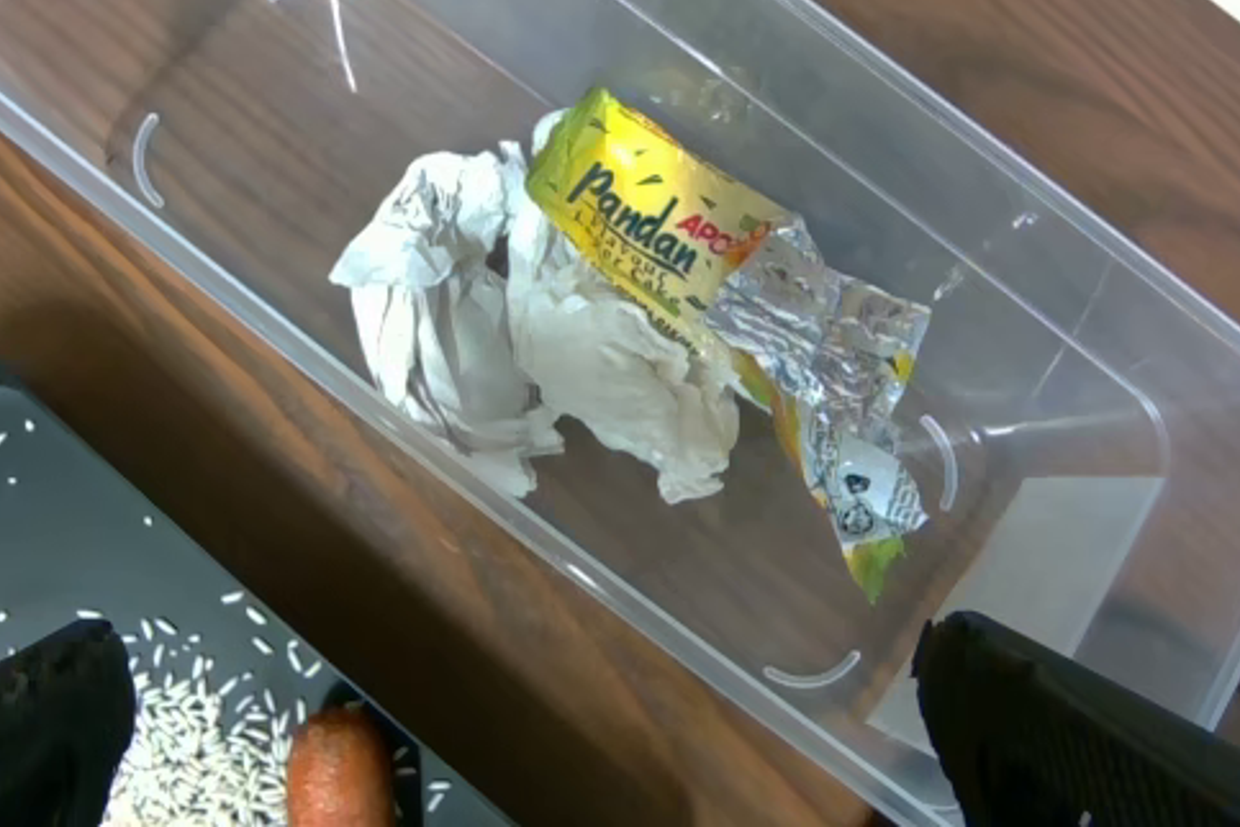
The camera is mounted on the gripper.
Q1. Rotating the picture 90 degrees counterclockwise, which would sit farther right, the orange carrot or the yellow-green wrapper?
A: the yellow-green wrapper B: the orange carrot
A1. B: the orange carrot

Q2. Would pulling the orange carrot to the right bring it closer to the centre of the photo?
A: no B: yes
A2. B: yes

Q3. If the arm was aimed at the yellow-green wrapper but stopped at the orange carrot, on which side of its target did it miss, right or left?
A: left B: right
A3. A: left

